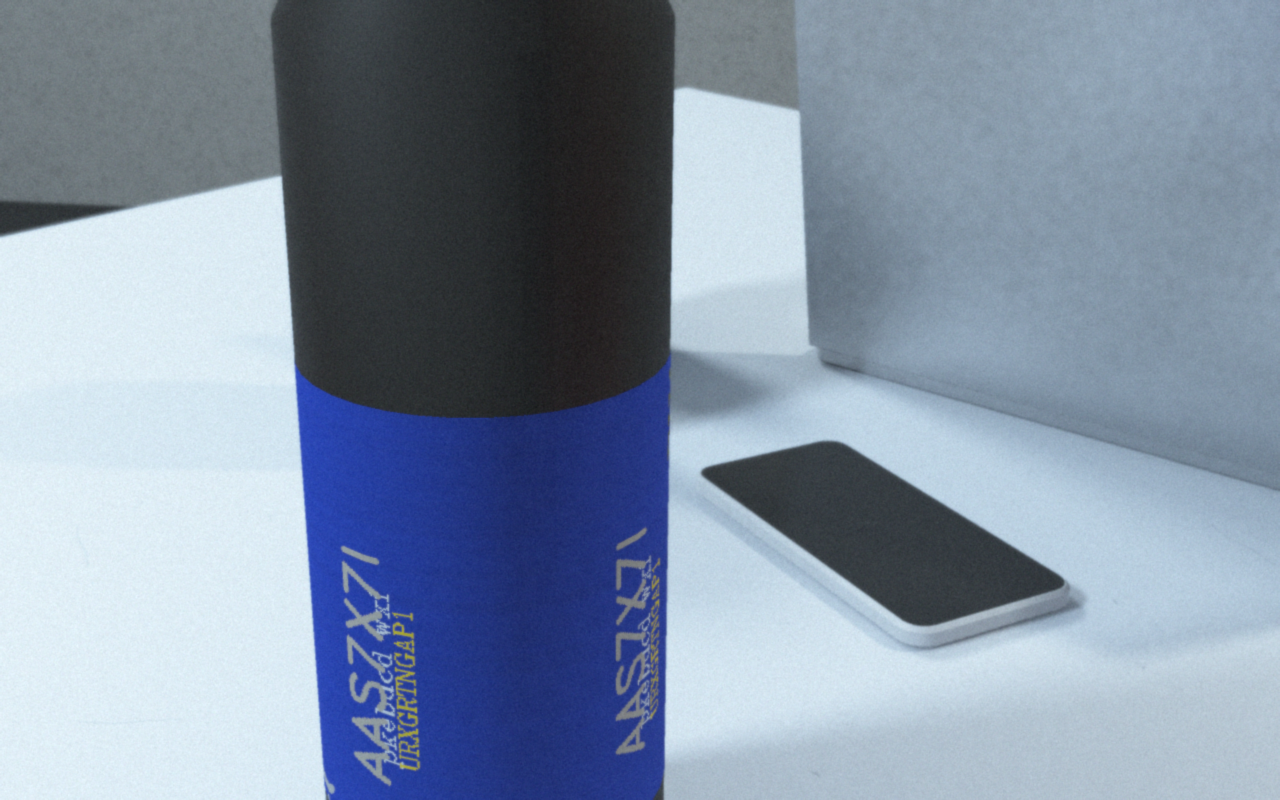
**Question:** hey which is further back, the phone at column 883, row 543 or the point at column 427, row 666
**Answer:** phone at column 883, row 543

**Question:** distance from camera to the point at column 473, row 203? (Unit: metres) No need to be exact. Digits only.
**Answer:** 0.36

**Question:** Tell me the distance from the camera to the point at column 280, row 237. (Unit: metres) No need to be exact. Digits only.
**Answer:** 1.02

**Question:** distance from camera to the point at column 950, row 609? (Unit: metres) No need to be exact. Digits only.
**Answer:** 0.60

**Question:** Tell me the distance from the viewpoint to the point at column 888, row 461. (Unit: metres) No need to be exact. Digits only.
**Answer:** 0.73

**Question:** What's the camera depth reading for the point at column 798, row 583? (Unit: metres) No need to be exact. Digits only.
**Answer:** 0.63

